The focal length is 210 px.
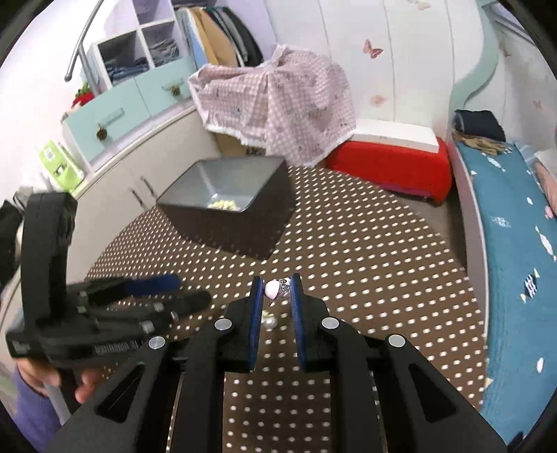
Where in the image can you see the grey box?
(230, 209)

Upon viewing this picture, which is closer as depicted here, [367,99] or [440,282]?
[440,282]

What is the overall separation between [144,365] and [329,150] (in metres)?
1.16

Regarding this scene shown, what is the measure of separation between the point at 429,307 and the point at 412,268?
0.04m

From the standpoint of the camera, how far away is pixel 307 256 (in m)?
0.21

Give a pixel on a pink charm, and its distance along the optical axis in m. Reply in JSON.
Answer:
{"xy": [272, 289], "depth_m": 0.123}

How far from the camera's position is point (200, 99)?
865mm

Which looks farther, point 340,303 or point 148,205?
point 148,205

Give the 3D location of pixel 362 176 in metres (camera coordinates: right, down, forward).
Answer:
(0.539, -0.341, 1.205)

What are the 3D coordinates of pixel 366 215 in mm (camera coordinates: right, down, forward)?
(105, -19, 229)

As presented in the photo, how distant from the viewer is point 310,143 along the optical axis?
917 mm

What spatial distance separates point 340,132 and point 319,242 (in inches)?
42.34

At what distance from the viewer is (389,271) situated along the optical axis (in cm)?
17.6

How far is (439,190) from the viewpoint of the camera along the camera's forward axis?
0.97m

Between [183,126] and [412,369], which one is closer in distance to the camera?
[412,369]

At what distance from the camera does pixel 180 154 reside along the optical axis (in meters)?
0.92

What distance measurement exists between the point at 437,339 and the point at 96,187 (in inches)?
39.05

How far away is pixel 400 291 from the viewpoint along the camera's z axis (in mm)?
159

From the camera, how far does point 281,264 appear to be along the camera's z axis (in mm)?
214
